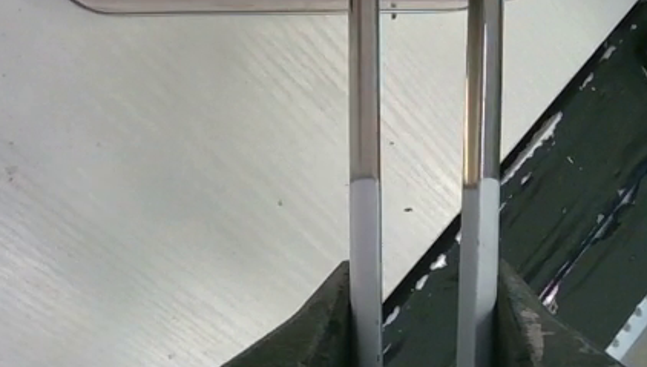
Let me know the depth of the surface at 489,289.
Maybe 11.0 cm.
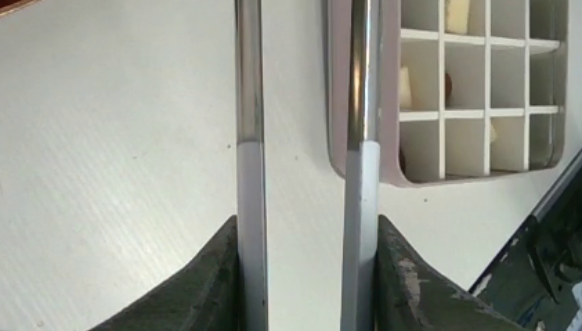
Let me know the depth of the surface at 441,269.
Maybe 44.1 cm.
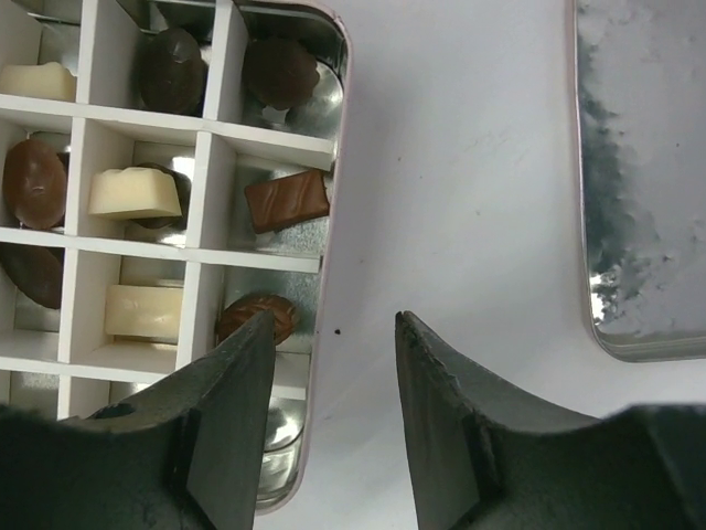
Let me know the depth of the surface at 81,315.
Maybe 17.1 cm.
